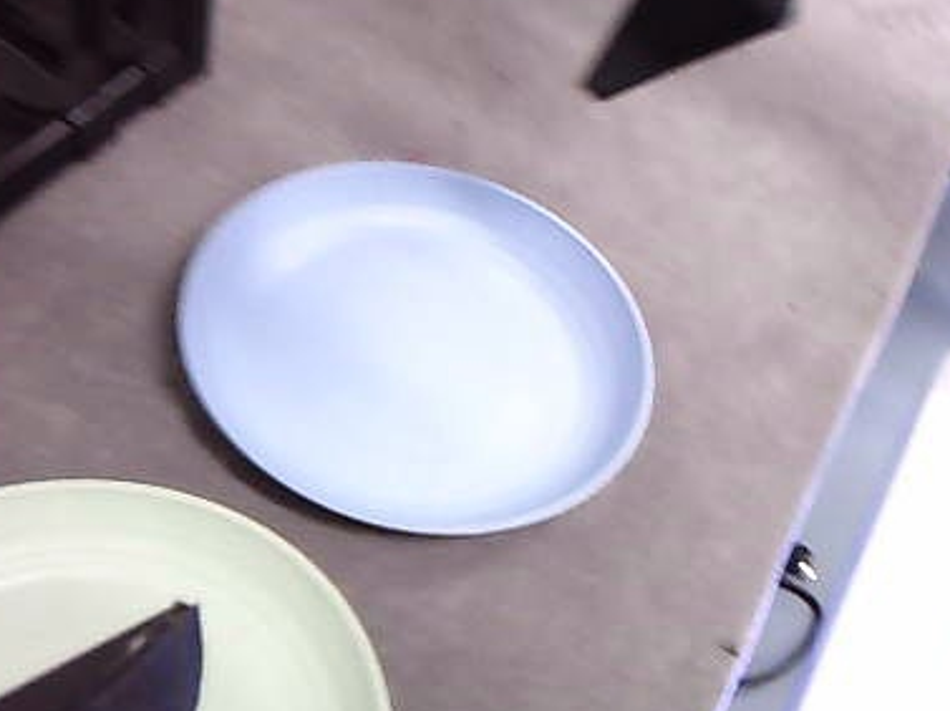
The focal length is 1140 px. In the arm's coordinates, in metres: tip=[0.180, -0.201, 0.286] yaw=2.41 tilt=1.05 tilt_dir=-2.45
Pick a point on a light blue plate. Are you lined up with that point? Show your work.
Light blue plate: at (409, 341)
Spot straight below the gripper: below the picture
Error right in the picture: about -0.013 m
Error up in the picture: about 0.278 m
Picture right, in the arm's axes = (cos(yaw), sin(yaw)) = (cos(2.41), sin(2.41)) = (-0.744, 0.668)
Picture up, in the arm's axes = (-sin(yaw), cos(yaw)) = (-0.668, -0.744)
Move = error right * picture right + error up * picture up = -0.013 * (-0.744, 0.668) + 0.278 * (-0.668, -0.744) = (-0.176, -0.216) m
New position = tip + move = (0.180, -0.201) + (-0.176, -0.216) = (0.004, -0.417) m
Distance to move = sqrt((-0.176)^2 + (-0.216)^2) = 0.279 m
Lined up (within 0.02 m)? 0.279 >= 0.02, so no
